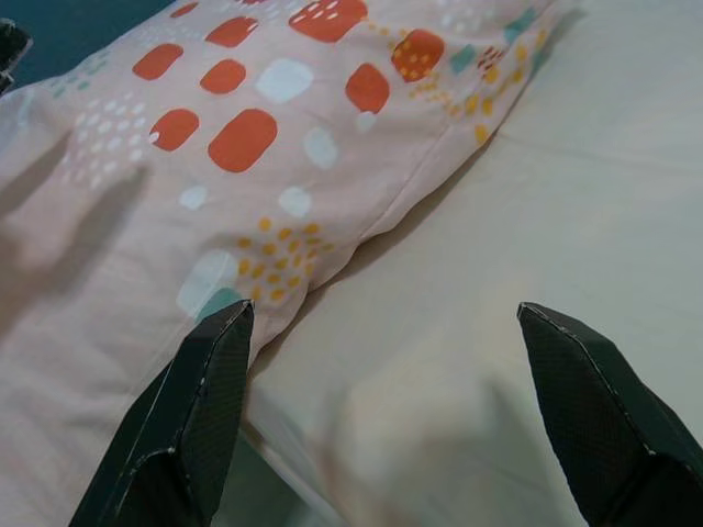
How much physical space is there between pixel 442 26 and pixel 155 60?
0.177 metres

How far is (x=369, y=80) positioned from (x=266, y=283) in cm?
13.1

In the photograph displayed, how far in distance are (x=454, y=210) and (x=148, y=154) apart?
0.187 metres

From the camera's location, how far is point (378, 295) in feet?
0.898

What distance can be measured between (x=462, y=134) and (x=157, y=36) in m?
0.213

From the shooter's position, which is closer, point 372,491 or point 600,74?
point 372,491

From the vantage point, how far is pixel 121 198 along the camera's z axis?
23.3cm

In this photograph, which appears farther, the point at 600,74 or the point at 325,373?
the point at 600,74

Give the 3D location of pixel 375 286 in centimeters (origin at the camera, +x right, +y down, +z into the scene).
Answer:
(1.4, 1.7, 28.1)

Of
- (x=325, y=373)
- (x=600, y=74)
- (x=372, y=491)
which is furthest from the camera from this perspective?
(x=600, y=74)

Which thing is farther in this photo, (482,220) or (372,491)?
(482,220)

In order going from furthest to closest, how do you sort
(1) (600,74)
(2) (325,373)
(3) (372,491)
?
(1) (600,74)
(2) (325,373)
(3) (372,491)

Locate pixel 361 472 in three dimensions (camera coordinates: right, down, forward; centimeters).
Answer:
(0.4, 10.1, 20.9)

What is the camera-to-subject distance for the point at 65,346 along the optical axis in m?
0.210

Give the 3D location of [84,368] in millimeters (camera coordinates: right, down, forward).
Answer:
(-126, 52, 208)

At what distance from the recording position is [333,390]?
0.243m

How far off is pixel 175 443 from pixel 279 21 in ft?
0.854

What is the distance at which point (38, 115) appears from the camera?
273 millimetres

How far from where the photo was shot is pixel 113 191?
0.235m

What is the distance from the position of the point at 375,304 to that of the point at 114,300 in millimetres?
141

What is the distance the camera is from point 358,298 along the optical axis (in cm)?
27.9

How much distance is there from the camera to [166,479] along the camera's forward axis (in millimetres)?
66

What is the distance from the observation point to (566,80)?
34.5 centimetres
